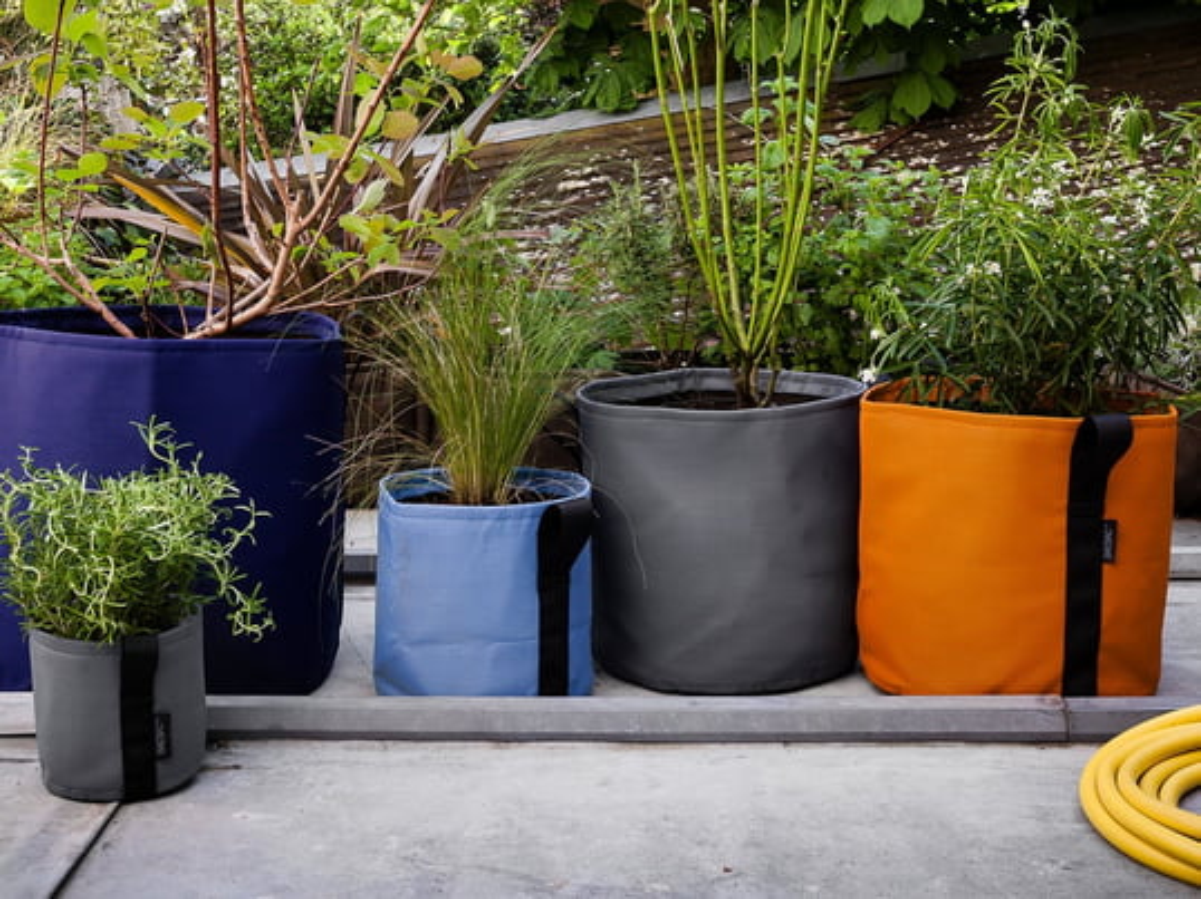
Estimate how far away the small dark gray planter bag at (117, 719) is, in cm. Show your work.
Edges: (127, 637), (126, 801)
Physical size ≈ 21.3 cm
Size in the image = √((127 − 126)² + (801 − 637)²) = 164 px
Focal length ≈ 1300 px
Depth = focal length × physical size / size in the image = 1300 × 21.3 / 164 = 168.8 cm
